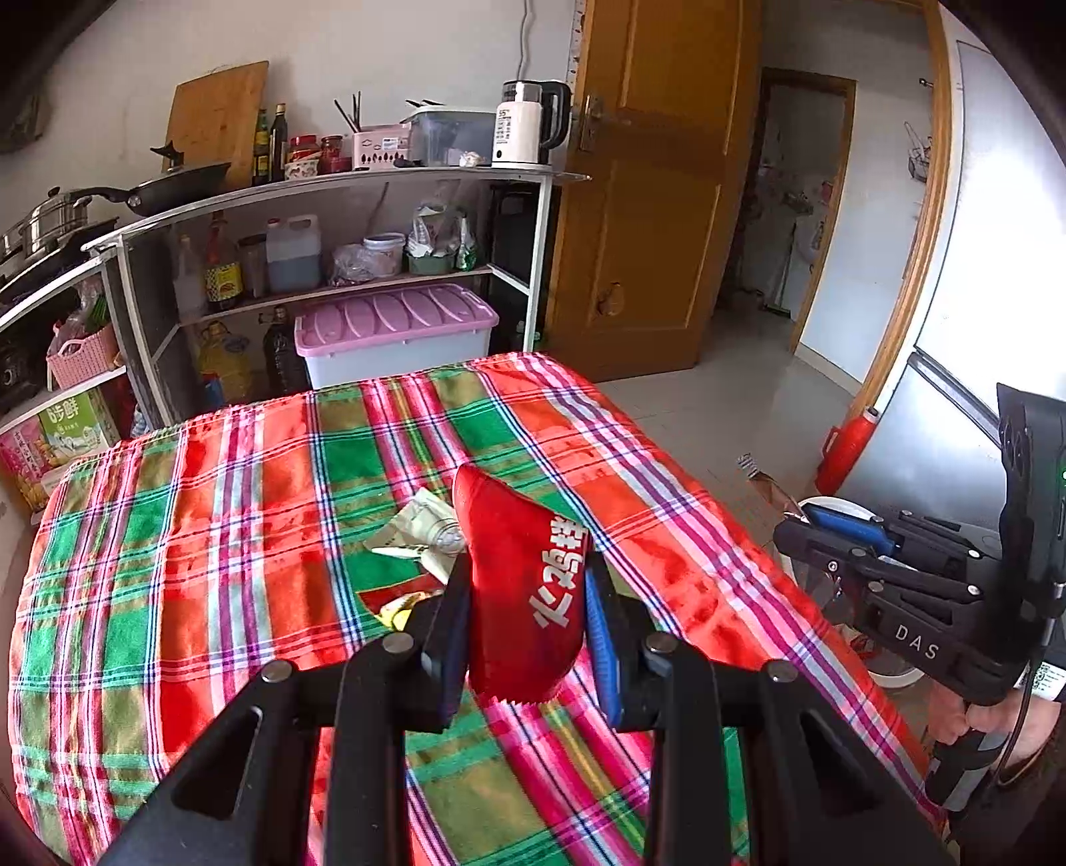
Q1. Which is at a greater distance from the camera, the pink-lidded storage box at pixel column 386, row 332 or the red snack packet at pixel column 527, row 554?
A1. pink-lidded storage box

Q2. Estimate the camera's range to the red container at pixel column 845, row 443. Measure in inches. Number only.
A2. 37.9

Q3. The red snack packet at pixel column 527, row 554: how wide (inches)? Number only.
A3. 1.2

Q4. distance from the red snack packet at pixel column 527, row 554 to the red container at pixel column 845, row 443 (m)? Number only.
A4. 1.285

